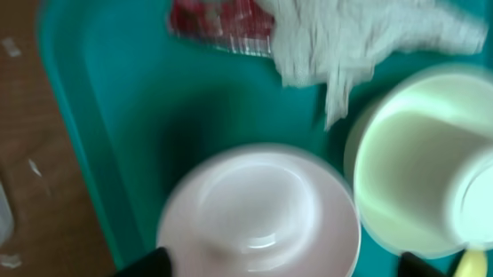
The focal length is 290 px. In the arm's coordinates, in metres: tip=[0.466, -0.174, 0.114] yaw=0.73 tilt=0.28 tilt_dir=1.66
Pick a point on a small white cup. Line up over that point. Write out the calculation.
Small white cup: pixel (481, 185)
Spot straight below the gripper: (256, 172)
Offset right in the picture ≈ 0.100 m
Offset up in the picture ≈ 0.013 m, ignoring height (the point only appears below the landing spot because of the viewpoint)
Picture right, in the arm's axes = (cos(yaw), sin(yaw)) = (cos(0.73), sin(0.73)) = (0.745, 0.667)
Picture up, in the arm's axes = (-sin(yaw), cos(yaw)) = (-0.667, 0.745)
Move = offset right × picture right + offset up × picture up = 0.100 × (0.745, 0.667) + 0.013 × (-0.667, 0.745) = (0.066, 0.076) m
Target = tip + move = (0.466, -0.174) + (0.066, 0.076) = (0.532, -0.098) m
Length of the move = √(0.066² + 0.076²) = 0.101 m
Lined up to begin with (within 0.02 m)? 0.101 ≥ 0.02, so no
